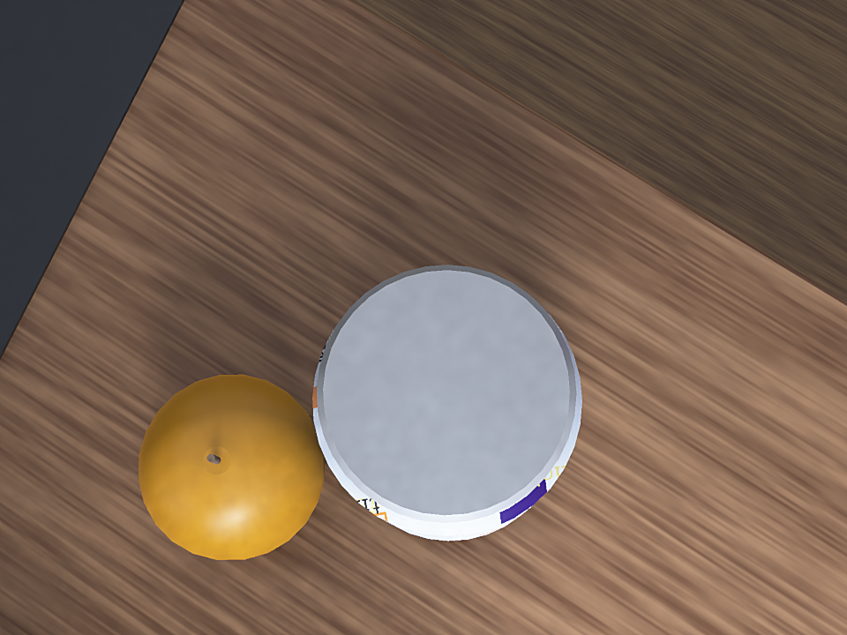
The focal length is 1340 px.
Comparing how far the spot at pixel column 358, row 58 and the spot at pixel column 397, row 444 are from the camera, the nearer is the spot at pixel column 397, row 444.
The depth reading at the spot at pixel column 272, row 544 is 17.3 in.
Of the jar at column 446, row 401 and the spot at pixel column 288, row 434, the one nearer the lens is the jar at column 446, row 401.
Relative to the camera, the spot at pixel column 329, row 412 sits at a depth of 14.6 in.
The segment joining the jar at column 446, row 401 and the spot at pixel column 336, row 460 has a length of 1.4 in.
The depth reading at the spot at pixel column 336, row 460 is 14.6 in.
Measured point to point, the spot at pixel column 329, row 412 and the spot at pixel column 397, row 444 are 0.8 in apart.
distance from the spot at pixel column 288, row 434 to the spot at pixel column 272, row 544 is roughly 1.5 in
